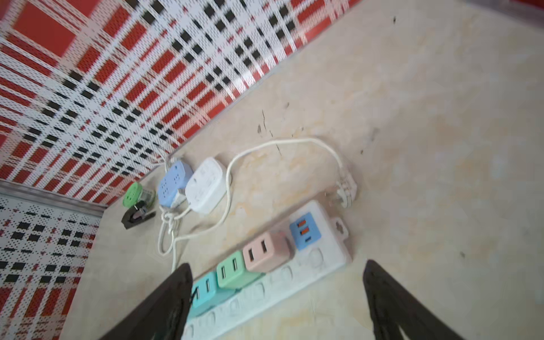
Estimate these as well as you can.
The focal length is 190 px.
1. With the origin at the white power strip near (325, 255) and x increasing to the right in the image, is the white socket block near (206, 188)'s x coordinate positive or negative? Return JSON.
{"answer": "negative"}
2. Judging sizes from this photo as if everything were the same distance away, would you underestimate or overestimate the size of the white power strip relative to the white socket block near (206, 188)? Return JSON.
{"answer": "overestimate"}
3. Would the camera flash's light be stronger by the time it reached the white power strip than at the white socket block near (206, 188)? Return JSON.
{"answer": "yes"}
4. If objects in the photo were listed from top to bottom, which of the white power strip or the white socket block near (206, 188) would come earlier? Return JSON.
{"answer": "the white socket block"}
